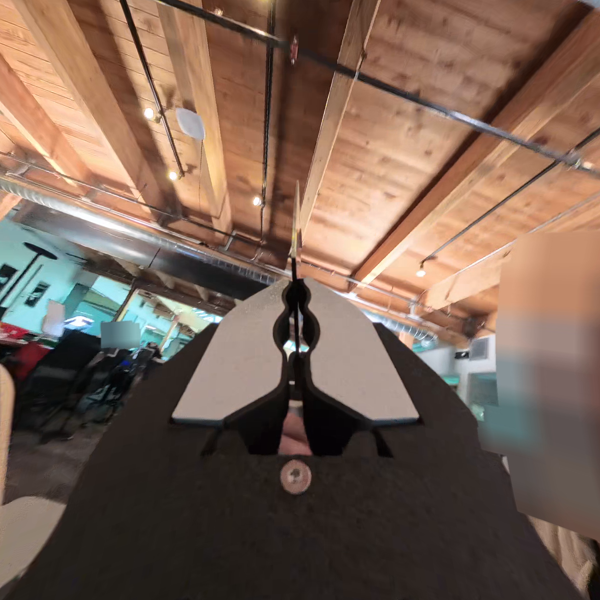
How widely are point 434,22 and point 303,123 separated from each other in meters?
1.182

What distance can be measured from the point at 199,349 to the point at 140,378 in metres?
4.746

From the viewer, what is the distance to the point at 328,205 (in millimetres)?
3327

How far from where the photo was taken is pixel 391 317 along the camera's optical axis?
14.086 feet

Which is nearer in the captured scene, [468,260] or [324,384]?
[324,384]

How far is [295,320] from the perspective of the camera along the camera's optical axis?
0.138 meters

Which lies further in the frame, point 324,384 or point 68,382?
point 68,382

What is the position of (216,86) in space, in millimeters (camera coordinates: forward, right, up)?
(2381, -783, 2005)

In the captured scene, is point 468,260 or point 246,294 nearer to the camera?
point 468,260

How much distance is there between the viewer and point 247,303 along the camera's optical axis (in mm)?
106

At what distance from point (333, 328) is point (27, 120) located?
5.164 metres

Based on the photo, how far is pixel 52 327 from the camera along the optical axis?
329.7 cm

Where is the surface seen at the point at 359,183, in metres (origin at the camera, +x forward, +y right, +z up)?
(2.881, 0.683, 1.328)

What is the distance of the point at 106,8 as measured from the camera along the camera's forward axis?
209.6cm

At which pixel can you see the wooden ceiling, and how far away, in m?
(422, 129), 2.193 m

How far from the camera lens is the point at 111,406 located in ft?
12.981

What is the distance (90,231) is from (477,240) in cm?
611.3

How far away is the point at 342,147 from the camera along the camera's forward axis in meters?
2.551
